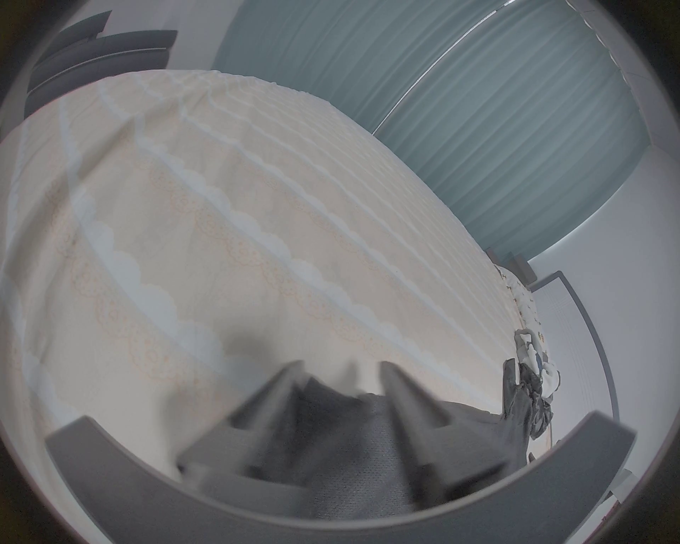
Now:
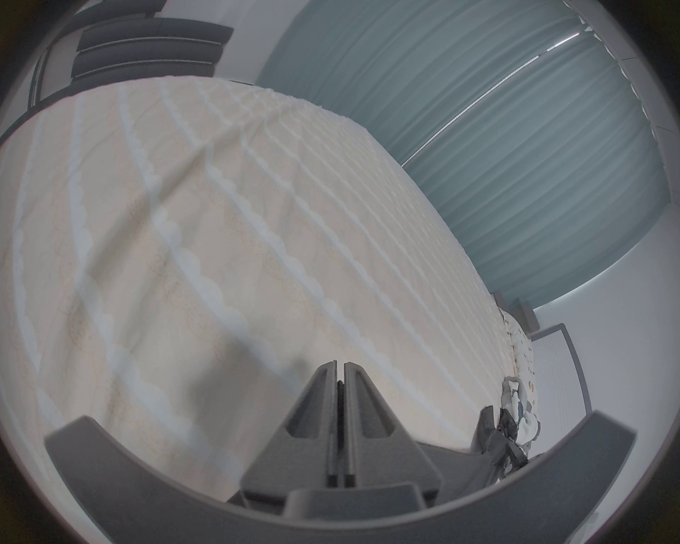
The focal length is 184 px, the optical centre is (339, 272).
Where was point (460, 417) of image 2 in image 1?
[487, 382]
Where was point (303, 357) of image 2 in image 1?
[266, 341]
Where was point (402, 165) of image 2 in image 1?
[372, 133]
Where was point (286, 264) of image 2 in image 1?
[232, 220]
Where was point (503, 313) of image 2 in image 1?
[499, 269]
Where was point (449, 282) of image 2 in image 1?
[443, 238]
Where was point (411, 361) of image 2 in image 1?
[424, 327]
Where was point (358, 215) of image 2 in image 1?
[327, 169]
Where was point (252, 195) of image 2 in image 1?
[188, 154]
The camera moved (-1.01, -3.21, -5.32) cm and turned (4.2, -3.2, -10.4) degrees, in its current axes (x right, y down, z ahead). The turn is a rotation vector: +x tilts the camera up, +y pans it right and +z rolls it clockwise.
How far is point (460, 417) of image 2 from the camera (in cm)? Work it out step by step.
In image 1: (487, 382)
Lens distortion: too large to triangulate
Depth by eye ≈ 24.0 cm
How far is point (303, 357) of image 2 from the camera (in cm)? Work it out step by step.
In image 1: (266, 341)
Lens distortion: small
With the camera's turn undone = (266, 341) rotated by (-4.2, 3.2, 10.4) degrees = (263, 341)
Parallax in x = 263 − 303 = -40 px
Pixels from centre = 263 − 339 = -76 px
Depth = (focal length × move right − pixels from centre × move ahead) ÷ parallax = (184 × (-1.01) − (-76) × (-5.32)) ÷ (-40) = (-185.84 − 404.32) ÷ (-40) = -590.16 ÷ (-40) = 14.8 cm
